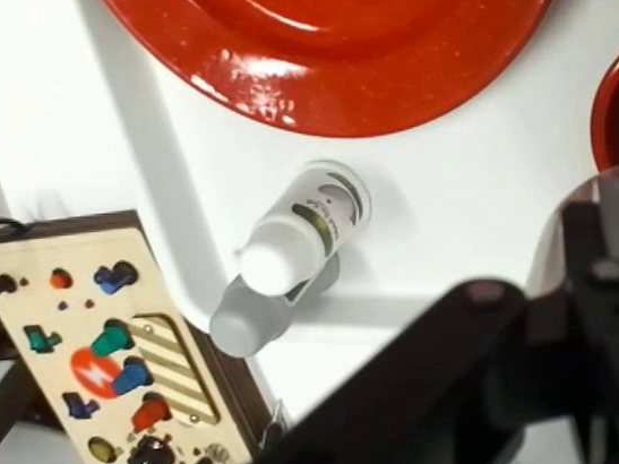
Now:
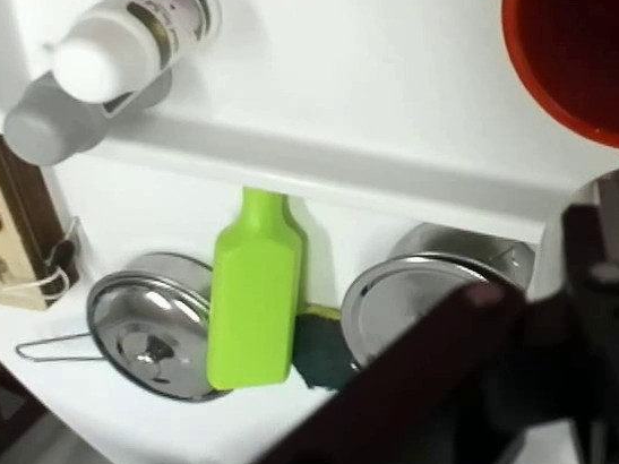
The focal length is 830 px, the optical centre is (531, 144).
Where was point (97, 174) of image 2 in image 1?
[292, 358]
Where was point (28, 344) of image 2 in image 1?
out of view
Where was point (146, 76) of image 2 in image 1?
[315, 264]
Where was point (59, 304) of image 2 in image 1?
out of view
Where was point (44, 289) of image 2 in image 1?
out of view
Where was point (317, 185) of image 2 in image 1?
hidden
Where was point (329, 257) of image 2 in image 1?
hidden
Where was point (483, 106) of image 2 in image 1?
hidden
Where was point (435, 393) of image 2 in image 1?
on the gripper
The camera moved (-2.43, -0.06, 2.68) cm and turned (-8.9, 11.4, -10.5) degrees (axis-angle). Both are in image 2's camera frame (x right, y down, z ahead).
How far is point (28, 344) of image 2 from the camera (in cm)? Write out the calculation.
In image 1: out of view, so can't triangulate
Depth ~ 53.3 cm
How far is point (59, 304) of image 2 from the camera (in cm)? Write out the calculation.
In image 1: out of view, so can't triangulate
Depth ~ 50.7 cm
